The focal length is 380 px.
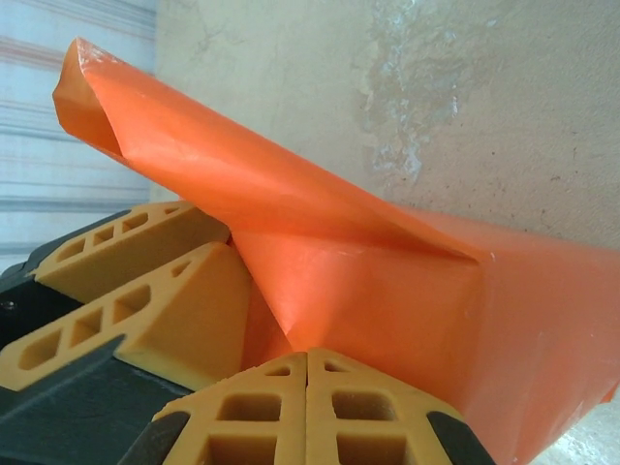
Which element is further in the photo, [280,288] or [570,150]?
[570,150]

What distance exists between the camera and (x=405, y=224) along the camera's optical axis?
0.074 meters

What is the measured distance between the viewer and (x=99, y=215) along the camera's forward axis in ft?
2.153

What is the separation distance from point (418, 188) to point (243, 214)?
0.607 feet

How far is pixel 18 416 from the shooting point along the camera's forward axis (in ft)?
0.257

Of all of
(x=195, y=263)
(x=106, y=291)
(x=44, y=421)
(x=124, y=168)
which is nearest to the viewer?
(x=44, y=421)

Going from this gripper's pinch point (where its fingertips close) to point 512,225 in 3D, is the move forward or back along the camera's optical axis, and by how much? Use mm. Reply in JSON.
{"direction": "forward", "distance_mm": 112}

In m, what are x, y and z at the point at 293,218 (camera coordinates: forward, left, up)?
(0.083, 0.003, 0.003)

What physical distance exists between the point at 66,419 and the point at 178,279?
3.8 centimetres

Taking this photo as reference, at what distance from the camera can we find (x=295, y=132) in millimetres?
349

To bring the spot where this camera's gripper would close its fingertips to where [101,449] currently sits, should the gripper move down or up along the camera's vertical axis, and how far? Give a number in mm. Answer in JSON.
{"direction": "down", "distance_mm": 18}

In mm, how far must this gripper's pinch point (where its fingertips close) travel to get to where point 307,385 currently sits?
21

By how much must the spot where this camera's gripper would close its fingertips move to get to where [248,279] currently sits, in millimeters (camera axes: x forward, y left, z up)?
(20, 18, 19)

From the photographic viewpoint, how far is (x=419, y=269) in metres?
0.077

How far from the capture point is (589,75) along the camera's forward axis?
0.585ft

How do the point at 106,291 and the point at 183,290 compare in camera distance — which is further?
the point at 106,291

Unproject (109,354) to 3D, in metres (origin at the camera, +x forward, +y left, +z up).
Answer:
(0.083, 0.044, -0.027)

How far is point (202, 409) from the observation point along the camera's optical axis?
6.5cm

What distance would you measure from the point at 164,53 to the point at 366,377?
2.160 ft

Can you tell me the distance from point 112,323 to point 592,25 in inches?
9.13

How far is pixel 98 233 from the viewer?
0.138m

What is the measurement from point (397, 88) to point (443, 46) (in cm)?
3.8

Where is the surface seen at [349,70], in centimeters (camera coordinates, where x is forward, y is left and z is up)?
(29.6, -3.2, 12.5)

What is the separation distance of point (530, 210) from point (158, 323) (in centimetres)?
19.0

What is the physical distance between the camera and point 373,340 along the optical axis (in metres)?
0.084

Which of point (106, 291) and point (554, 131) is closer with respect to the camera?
point (106, 291)

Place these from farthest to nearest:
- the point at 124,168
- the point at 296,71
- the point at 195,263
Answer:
the point at 124,168 > the point at 296,71 > the point at 195,263
